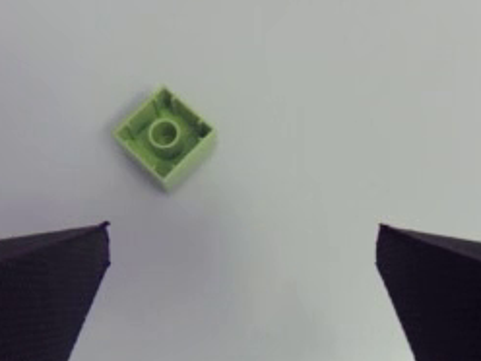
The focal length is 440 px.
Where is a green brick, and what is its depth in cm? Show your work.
Location: (163, 134)
Edges: (140, 165), (193, 111)
Apparent size = √((193 − 140)² + (165 − 111)²) = 76 px
Actual size ≈ 3.3 cm
Depth = focal length × actual size / apparent size = 440 × 3.3 / 76 = 19.1 cm
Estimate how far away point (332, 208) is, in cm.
19.4
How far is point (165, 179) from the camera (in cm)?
17.3
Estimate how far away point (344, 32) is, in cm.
23.2
